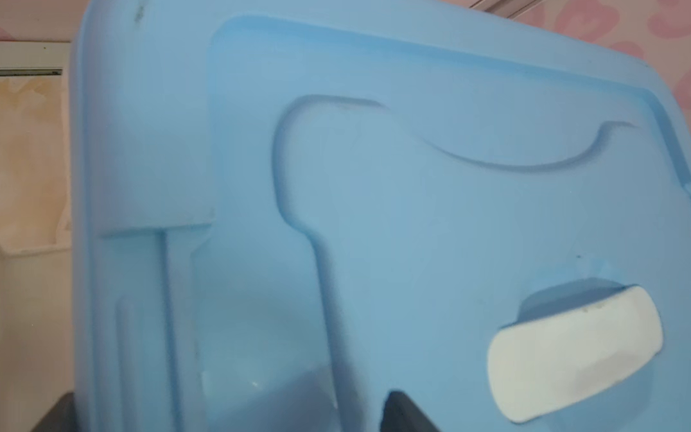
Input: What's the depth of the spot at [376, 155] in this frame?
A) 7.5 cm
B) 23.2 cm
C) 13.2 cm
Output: C) 13.2 cm
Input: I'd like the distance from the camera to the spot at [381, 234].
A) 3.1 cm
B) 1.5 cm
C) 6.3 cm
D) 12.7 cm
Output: D) 12.7 cm
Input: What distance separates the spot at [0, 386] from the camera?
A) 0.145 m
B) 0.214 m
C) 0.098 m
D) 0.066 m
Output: C) 0.098 m
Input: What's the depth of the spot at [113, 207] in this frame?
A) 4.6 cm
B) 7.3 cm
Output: B) 7.3 cm
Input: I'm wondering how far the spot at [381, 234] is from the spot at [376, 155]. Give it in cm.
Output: 2.2 cm
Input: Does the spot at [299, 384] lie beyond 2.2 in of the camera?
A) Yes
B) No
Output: A) Yes
